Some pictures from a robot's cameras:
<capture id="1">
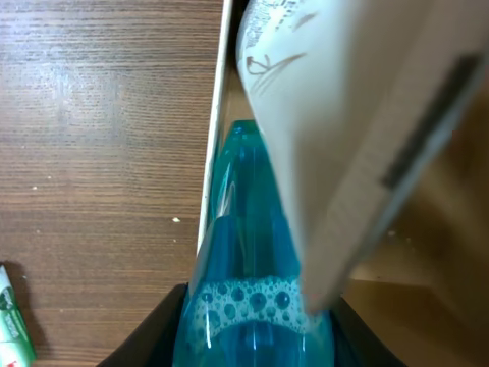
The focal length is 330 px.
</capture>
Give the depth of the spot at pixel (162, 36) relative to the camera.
8.5 in
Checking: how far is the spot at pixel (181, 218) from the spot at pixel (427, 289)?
7.9 in
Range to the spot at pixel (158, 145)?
9.2 in
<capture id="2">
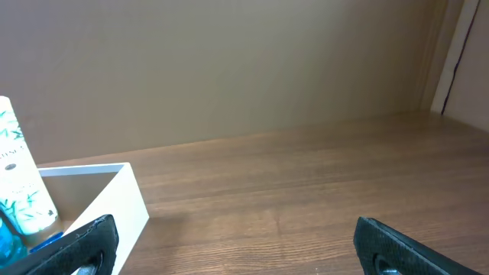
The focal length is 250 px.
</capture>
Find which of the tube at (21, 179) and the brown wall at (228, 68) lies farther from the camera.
The brown wall
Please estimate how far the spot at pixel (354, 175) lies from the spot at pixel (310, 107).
9.5 in
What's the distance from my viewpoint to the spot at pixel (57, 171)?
14.3 in
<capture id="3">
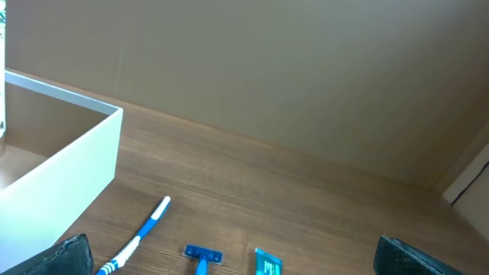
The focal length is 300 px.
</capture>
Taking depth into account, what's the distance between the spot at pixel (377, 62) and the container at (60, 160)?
21.5 in
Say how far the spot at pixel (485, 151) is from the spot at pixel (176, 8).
27.2 in
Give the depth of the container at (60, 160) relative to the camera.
9.4 in
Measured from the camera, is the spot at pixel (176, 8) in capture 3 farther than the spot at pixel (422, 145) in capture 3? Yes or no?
No
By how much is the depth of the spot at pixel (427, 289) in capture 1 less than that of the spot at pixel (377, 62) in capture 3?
12.3 in
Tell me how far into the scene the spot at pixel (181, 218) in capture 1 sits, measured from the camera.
9.8 in
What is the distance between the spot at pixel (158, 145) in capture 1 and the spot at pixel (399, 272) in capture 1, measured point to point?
8.3 in
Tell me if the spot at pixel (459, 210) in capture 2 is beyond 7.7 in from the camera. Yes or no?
Yes
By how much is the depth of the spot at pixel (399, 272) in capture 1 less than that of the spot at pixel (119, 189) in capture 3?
4.4 in
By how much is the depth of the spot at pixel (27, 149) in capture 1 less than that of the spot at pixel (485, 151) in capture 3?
15.5 in
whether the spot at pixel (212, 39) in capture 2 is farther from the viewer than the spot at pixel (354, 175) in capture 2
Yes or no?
Yes
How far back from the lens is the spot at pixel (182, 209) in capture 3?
14.8 in
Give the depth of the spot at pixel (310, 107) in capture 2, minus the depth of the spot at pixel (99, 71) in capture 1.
15.9 in
